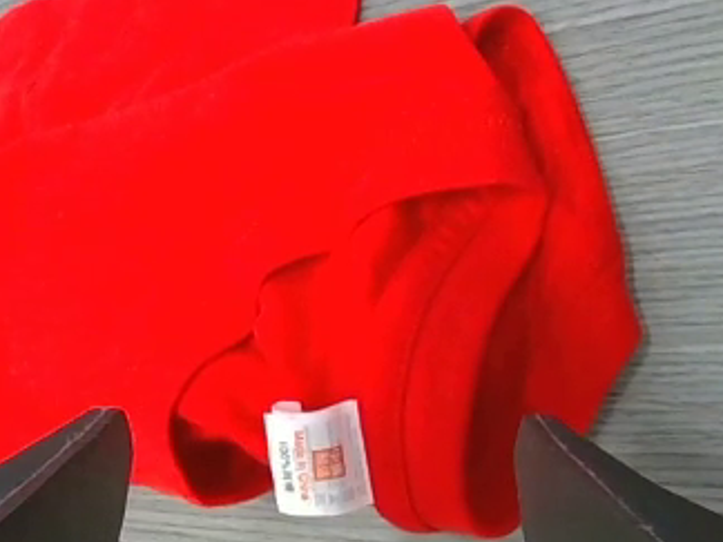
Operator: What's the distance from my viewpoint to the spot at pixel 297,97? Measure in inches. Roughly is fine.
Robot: 9
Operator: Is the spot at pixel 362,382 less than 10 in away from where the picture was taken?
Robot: yes
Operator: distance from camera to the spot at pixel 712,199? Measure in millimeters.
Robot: 204
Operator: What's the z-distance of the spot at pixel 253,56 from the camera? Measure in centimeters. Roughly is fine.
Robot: 25
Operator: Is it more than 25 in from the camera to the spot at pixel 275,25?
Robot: no
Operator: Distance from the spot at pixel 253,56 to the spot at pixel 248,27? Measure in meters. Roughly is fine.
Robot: 0.03
